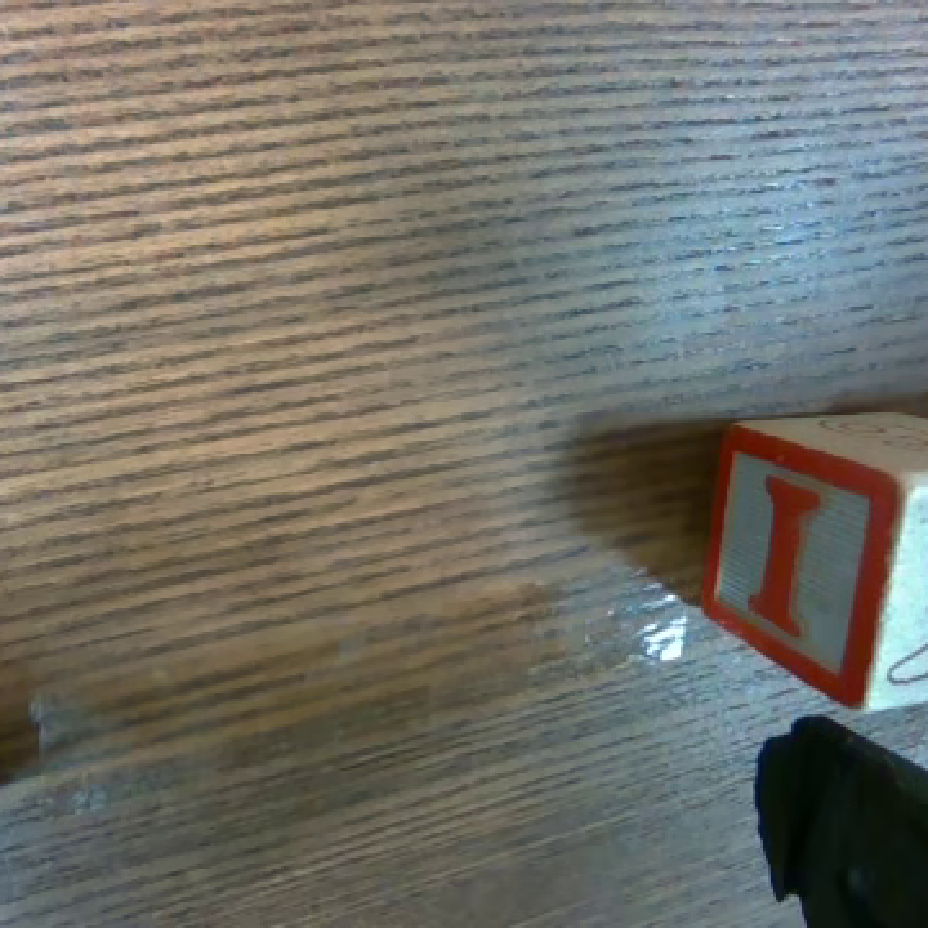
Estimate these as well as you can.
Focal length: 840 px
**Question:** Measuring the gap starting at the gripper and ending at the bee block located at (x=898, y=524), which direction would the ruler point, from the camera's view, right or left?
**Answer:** right

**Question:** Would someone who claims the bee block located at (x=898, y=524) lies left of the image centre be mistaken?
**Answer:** yes

